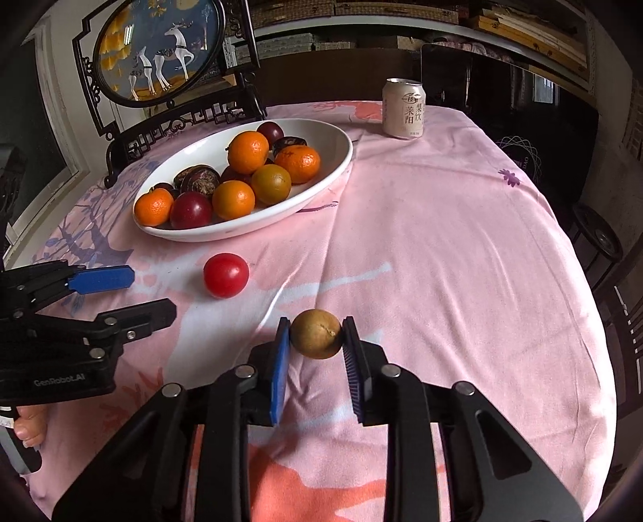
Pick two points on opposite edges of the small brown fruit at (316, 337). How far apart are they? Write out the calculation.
Real span ≈ 2.4 cm
Opposite edges: (315, 308), (317, 359)
Apparent span = √((317 - 315)² + (359 - 308)²) = 51 px
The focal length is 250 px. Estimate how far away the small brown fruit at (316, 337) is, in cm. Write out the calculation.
Distance from the camera = focal length × real span / apparent span = 250 × 2.4 / 51 = 11.8 cm
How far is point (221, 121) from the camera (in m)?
0.437
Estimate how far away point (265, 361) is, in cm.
8.6
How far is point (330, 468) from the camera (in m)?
0.089
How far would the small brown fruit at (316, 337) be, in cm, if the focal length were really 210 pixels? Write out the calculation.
Distance from the camera = focal length × real span / apparent span = 210 × 2.4 / 51 = 9.9 cm
